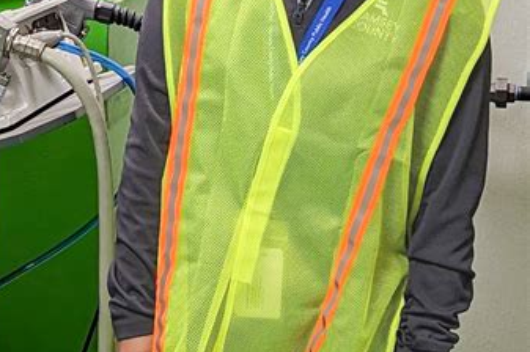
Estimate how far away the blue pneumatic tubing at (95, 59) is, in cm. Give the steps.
Endpoints: (61, 41), (135, 86)
True size ≈ 13.3 cm
Size in pixels = √((135 − 61)² + (86 − 41)²) = 87 px
Focal length ≈ 1290 px
Depth = focal length × true size ÷ size in pixels = 1290 × 13.3 ÷ 87 = 197.2 cm
